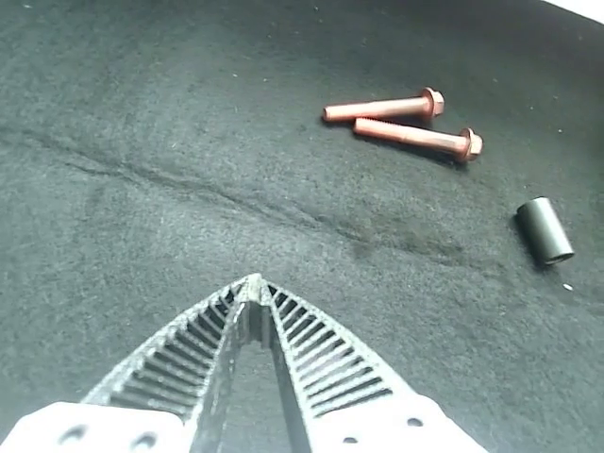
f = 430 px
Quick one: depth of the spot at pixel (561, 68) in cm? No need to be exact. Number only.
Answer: 32
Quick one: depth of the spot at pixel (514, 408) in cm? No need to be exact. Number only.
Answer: 19
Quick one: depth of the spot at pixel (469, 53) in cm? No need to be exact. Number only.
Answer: 30
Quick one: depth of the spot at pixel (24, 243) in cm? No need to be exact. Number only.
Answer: 17
